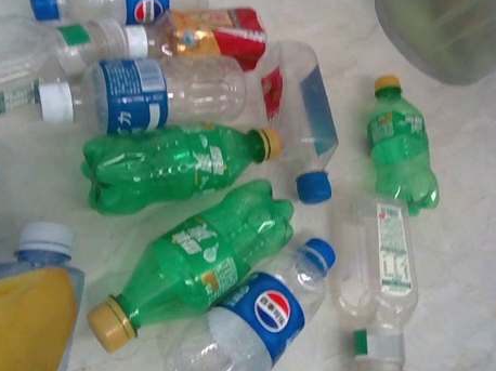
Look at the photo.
Operator: From the camera's angle, does the green bottle at 187,267 head right if it's pushed away from the blue-labelled bottle at 46,242?
Robot: Yes.
Operator: If the blue-labelled bottle at 46,242 were slid sideways to the nearer side edge of the photo, which edge would it reach, left or right?
Robot: Left.
